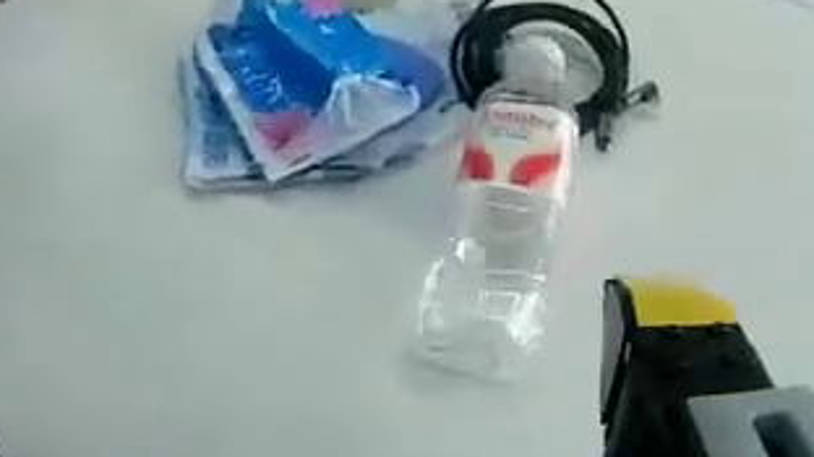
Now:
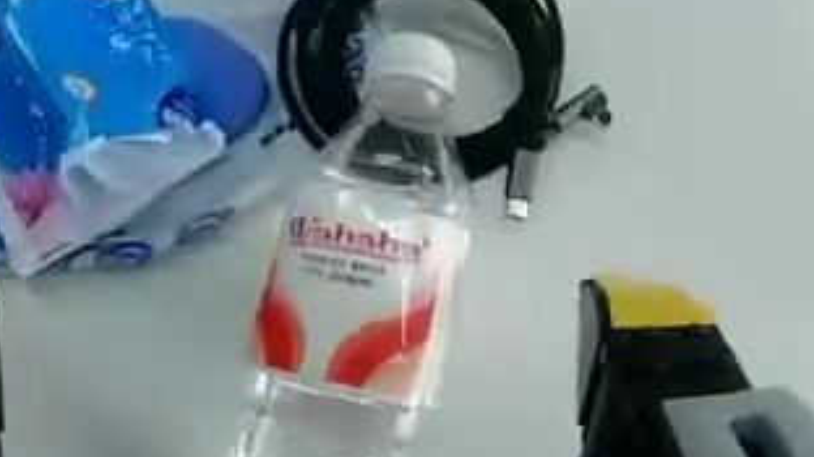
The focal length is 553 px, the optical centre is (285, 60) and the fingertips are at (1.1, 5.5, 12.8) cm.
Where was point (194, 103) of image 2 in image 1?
[400, 78]
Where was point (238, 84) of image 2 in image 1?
[425, 73]
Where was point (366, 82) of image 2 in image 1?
[508, 66]
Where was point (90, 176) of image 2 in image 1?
[341, 107]
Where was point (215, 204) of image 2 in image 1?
[410, 143]
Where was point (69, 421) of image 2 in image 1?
[296, 281]
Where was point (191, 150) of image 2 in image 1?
[401, 102]
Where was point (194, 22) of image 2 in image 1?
[391, 39]
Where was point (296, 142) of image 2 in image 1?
[461, 110]
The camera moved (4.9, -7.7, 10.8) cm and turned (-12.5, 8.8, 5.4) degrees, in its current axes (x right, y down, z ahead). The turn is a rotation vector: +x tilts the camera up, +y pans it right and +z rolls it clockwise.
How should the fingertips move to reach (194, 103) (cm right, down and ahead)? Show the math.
In image 1: (400, 78)
Lens distortion: small
Without the rotation = (400, 78) rotated by (12.5, -8.8, -5.4) degrees = (310, -50)
Parallax in y = -50 - 103 = -153 px
Pixels from centre = -50 - 60 = -110 px
Depth = (focal length * move down - pixels from centre * move ahead) / parallax = (553 * (-7.7) - (-110) * 10.8) / (-153) = (-4258.1 - (-1188)) / (-153) = -3070.1 / (-153) = 20.1 cm
Right of the camera = (x - centre x) * depth / focal length = (194 - 285) * 20.1 / 553 = -3.3 cm
Down from the camera = (y - centre y) * depth / focal length = (103 - 60) * 20.1 / 553 = 1.6 cm
Offset = (right, down, depth) - fingertips = (-3.3, 1.6, 20.1) - (1.1, 5.5, 12.8) = (-4.4, -3.9, 7.3) cm
Between the fingers? no
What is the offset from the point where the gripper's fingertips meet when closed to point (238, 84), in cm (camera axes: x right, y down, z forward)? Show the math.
In image 1: (425, 73)
Lens distortion: small
Without the rotation = (425, 73) rotated by (12.5, -8.8, -5.4) degrees = (334, -57)
Parallax in y = -57 - 84 = -141 px
Pixels from centre = -57 - 60 = -117 px
Depth = (focal length * move down - pixels from centre * move ahead) / parallax = (553 * (-7.7) - (-117) * 10.8) / (-141) = (-4258.1 - (-1263.6)) / (-141) = -2994.5 / (-141) = 21.2 cm
Right of the camera = (x - centre x) * depth / focal length = (238 - 285) * 21.2 / 553 = -1.8 cm
Down from the camera = (y - centre y) * depth / focal length = (84 - 60) * 21.2 / 553 = 0.9 cm
Offset = (right, down, depth) - fingertips = (-1.8, 0.9, 21.2) - (1.1, 5.5, 12.8) = (-2.9, -4.6, 8.4) cm
Between the fingers? no
